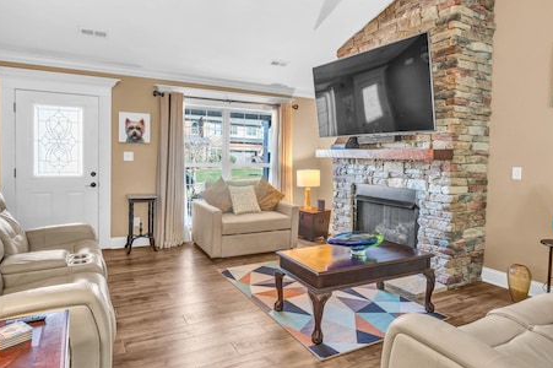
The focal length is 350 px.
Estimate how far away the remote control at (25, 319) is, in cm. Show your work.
Edge pixels: (5, 321), (45, 318)
Physical size parallel to the image plane ≈ 16.3 cm
Size in the image = √((45 - 5)² + (321 - 318)²) = 40 px
Distance from the camera = focal length · physical size / size in the image = 350 · 16.3 / 40 = 142.6 cm
